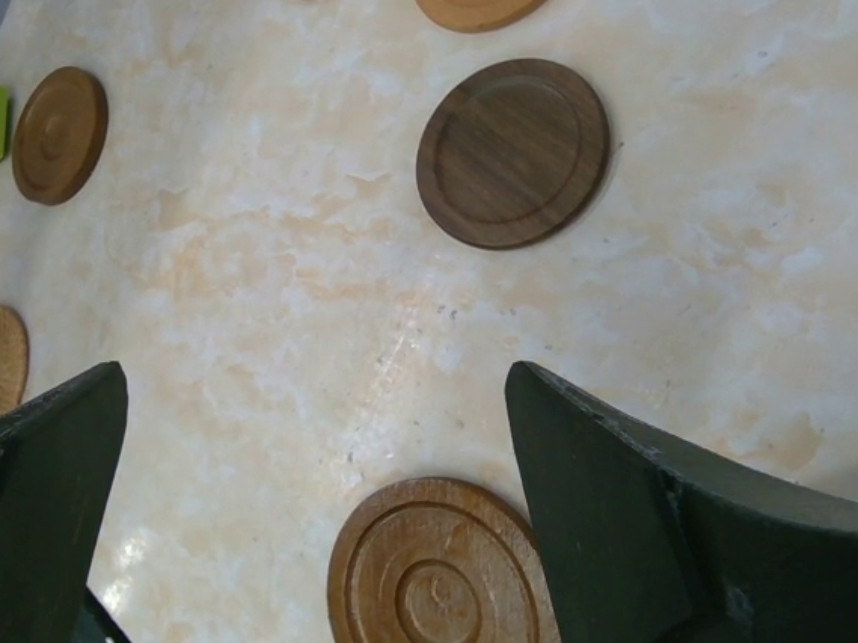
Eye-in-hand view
- how far r the fingers from the ridged coaster at (442, 568)
- ~17.9 cm
- How much space is there between your fingertips and the dark brown coaster at (513, 154)?
- ~18.8 cm
